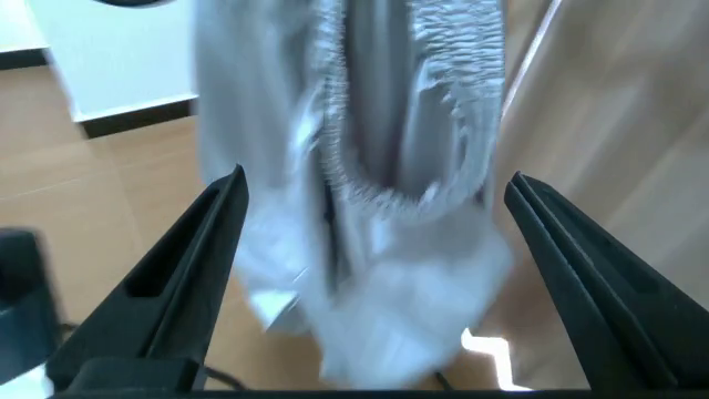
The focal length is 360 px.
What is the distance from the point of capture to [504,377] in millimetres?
975

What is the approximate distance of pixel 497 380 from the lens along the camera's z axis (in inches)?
37.98
